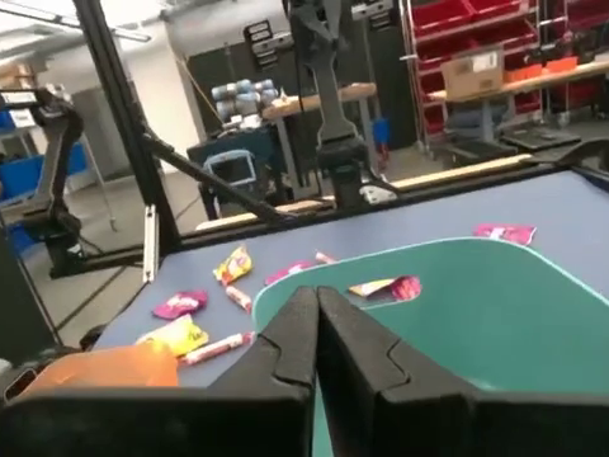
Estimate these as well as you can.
Input: Could you tell me how far to the left or right the yellow packet near <180, 334> is from the fingers? In inches, please. Round it.
Output: 5 inches left
Input: Robot self-check: advance 22 inches in gripper direction; still short of the yellow packet near <180, 334>? True or false?
Output: false
Input: Wrist camera view: which way, up or down, to aim the gripper at the yellow packet near <180, 334>?
Output: down
